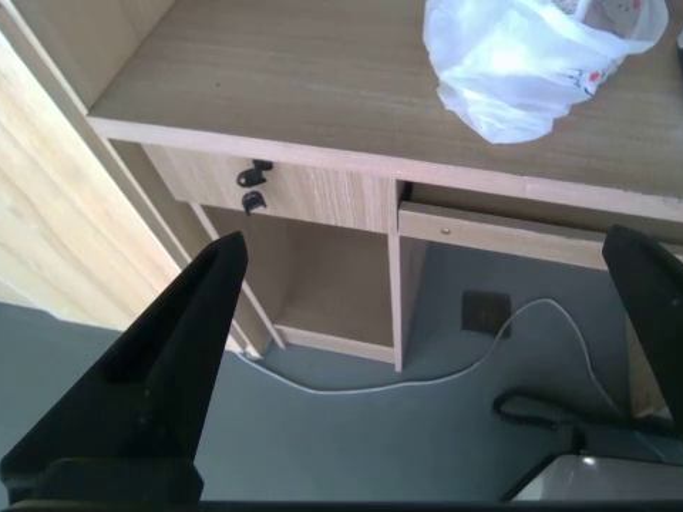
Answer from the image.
Estimate the camera's range to the spot at x=292, y=310. Give it in mm. Roughly is fine.
Answer: approximately 1038 mm
For my depth test, please say which of the spot at x=466, y=241 and the bag at x=544, y=64 is the farther object.
Answer: the spot at x=466, y=241
